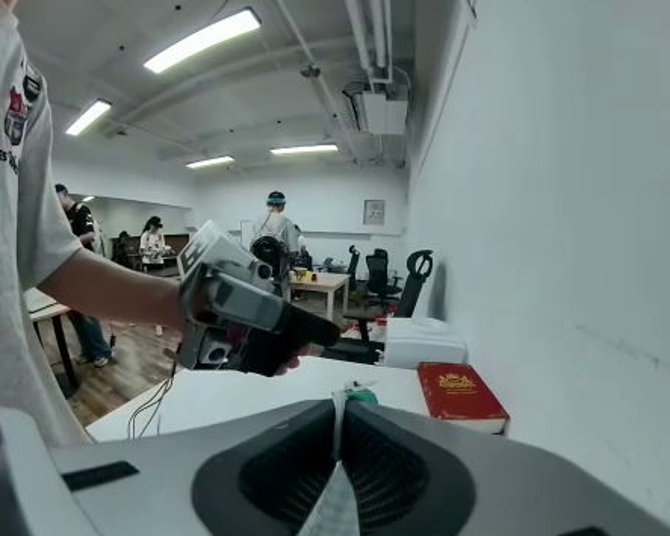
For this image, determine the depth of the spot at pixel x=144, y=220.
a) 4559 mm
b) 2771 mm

a) 4559 mm

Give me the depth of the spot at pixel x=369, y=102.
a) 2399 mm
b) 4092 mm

a) 2399 mm

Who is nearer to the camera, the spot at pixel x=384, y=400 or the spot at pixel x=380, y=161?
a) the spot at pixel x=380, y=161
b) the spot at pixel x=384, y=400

b) the spot at pixel x=384, y=400

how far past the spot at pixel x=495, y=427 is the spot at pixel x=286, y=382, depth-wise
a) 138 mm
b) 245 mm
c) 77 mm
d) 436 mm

b) 245 mm

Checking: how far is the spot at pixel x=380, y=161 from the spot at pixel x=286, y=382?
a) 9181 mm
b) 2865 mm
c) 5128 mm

c) 5128 mm

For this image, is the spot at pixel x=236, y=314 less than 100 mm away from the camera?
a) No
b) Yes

a) No

